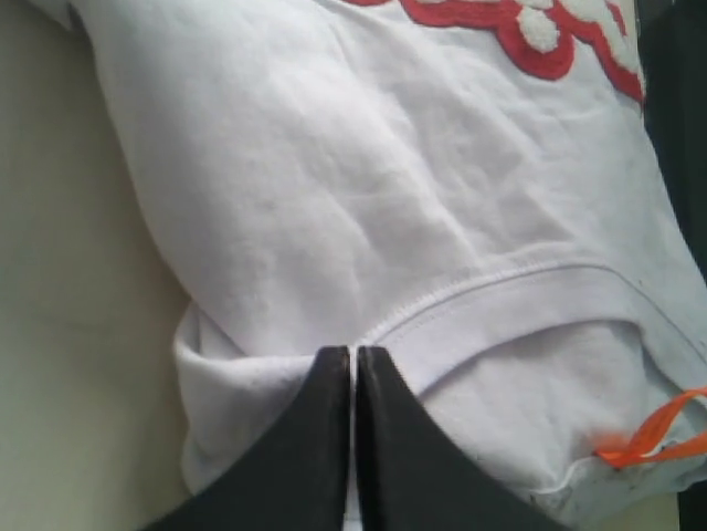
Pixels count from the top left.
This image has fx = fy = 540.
Determine how far the end effector tips are from the orange neck tag. (in inches)
3.4 inches
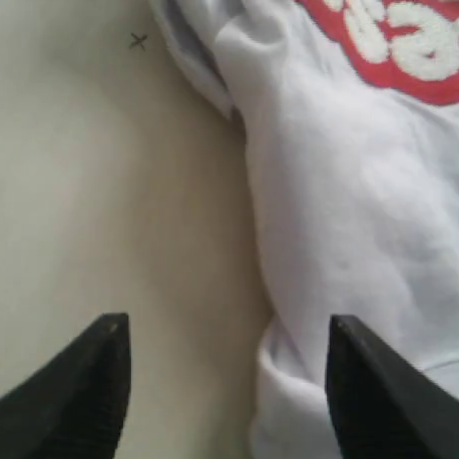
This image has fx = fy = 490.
Determine how far the end effector tips are from the T-shirt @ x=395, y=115. (in inches)
4.7 inches
